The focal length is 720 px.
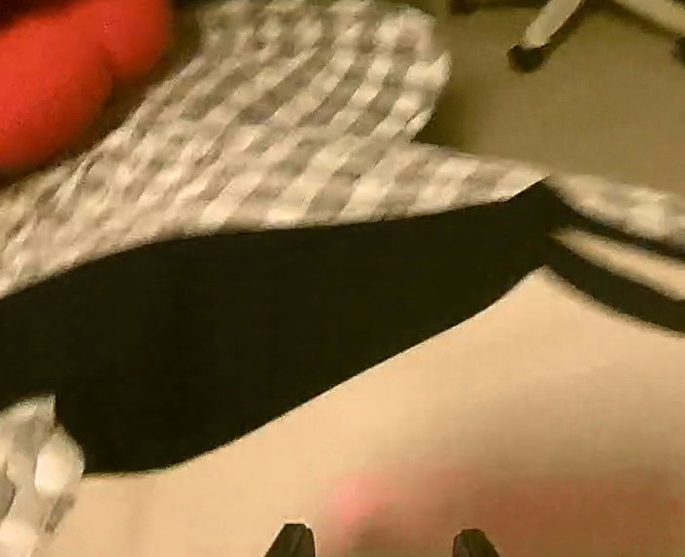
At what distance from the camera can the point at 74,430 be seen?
10.35 inches

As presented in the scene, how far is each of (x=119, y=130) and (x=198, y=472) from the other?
12.68 inches

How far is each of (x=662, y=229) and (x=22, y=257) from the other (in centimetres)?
32.1

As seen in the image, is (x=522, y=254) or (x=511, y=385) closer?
(x=511, y=385)

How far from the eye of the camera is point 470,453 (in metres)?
0.224

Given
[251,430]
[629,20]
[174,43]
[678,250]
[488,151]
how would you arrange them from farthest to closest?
1. [629,20]
2. [488,151]
3. [174,43]
4. [678,250]
5. [251,430]

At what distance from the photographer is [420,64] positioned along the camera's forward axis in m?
0.520

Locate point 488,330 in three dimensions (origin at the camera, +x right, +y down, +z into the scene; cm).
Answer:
(5.3, 1.8, 25.9)

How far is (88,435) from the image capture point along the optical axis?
0.259 meters

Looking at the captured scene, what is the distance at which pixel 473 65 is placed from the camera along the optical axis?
130.3cm

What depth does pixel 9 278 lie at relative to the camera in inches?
13.71

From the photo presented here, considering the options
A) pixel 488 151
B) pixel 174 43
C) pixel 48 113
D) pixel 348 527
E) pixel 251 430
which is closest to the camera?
pixel 348 527

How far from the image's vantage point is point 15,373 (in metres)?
0.289

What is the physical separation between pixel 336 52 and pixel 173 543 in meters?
0.419

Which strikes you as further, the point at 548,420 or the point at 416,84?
the point at 416,84

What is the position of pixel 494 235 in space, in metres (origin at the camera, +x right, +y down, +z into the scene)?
(0.061, -0.018, 0.289)

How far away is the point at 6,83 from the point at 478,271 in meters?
0.335

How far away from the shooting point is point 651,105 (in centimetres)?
111.9

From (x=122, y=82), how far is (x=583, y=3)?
3.993 ft

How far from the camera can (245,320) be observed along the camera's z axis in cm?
28.1

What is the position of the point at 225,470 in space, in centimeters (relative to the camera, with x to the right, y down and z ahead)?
(-4.0, 6.4, 23.6)

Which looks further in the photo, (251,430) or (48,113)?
(48,113)

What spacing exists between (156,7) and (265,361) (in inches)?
14.03
